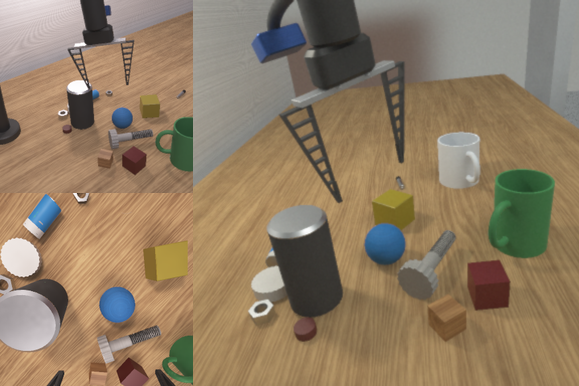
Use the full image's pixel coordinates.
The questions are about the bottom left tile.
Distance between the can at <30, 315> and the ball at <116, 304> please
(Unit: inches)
Somewhere around 5 inches.

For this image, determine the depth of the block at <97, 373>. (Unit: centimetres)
Approximately 28 centimetres.

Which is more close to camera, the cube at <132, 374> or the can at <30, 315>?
The can is nearer the lens.

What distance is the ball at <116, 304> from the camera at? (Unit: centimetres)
Depth: 23 centimetres.

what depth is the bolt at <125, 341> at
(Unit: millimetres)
That's 269 millimetres.

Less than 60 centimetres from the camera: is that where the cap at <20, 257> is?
yes

